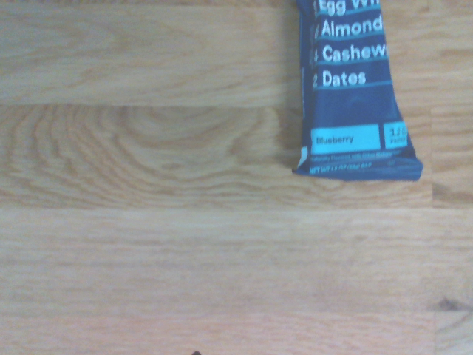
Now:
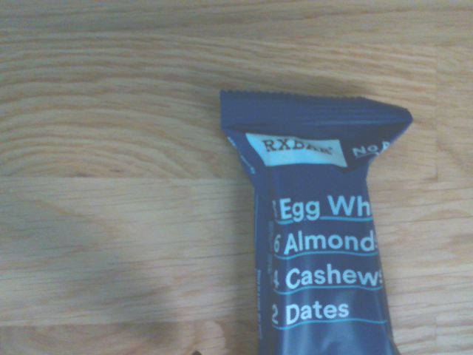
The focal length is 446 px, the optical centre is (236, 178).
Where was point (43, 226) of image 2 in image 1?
[157, 39]
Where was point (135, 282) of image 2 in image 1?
[218, 79]
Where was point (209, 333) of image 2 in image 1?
[268, 115]
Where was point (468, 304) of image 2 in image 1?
[454, 100]
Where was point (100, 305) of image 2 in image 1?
[195, 93]
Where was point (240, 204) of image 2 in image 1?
[289, 26]
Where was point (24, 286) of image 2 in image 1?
[146, 78]
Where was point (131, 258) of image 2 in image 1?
[215, 62]
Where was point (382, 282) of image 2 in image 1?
[388, 57]
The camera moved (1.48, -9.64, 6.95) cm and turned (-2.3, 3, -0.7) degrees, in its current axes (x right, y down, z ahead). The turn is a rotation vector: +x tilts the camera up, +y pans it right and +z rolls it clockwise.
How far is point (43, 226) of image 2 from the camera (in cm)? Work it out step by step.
In image 1: (157, 39)
Lens distortion: small
Corrected for the turn = (157, 39) rotated by (2.3, -3, 0.7) degrees = (133, 16)
Shift in y = 16 - 226 = -210 px
Pixels from centre = 16 - 178 = -162 px
Depth = (focal length * move down - pixels from centre * move ahead) / shift = (446 * (-9.64) - (-162) * 6.95) / (-210) = (-4299.44 - (-1125.9)) / (-210) = -3173.54 / (-210) = 15.1 cm
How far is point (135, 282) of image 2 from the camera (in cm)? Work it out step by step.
In image 1: (218, 79)
Lens distortion: small
Corrected for the turn = (218, 79) rotated by (2.3, -3, 0.7) degrees = (196, 59)
Shift in y = 59 - 282 = -223 px
Pixels from centre = 59 - 178 = -119 px
Depth = (focal length * move down - pixels from centre * move ahead) / shift = (446 * (-9.64) - (-119) * 6.95) / (-223) = (-4299.44 - (-827.05)) / (-223) = -3472.39 / (-223) = 15.6 cm
